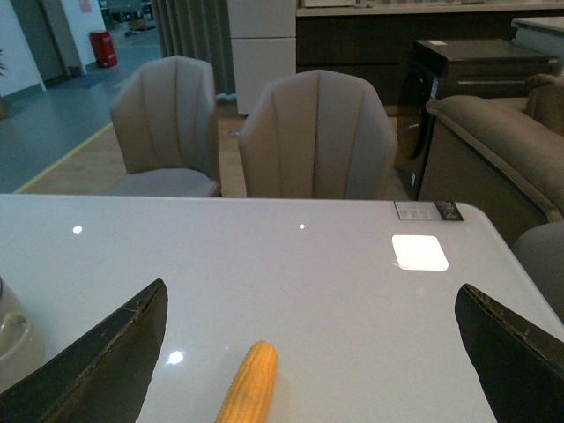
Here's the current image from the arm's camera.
The approach depth from the fingertips to the corn is about 156 mm.
In the wrist view, the vertical jog that puts the tool tip in line with the corn is 273 mm down.
The lateral correction needed for the corn is to the left.
